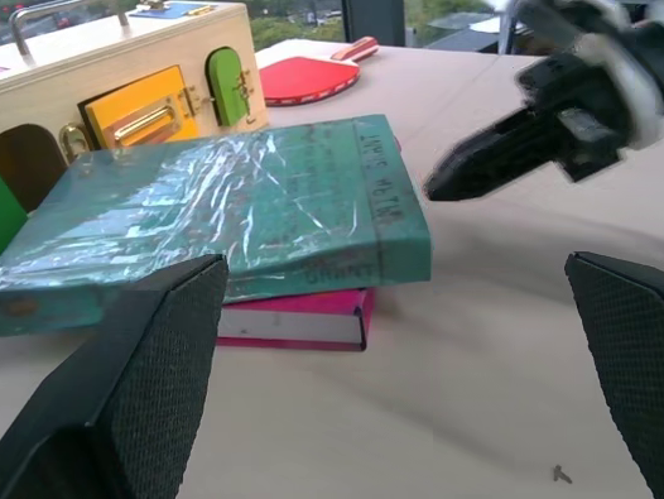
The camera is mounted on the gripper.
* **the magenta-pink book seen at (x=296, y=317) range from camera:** 25.6 cm
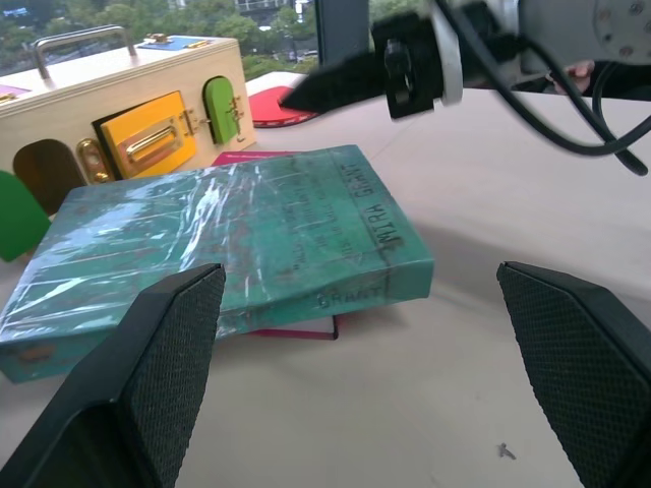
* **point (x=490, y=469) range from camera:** 17.9 cm
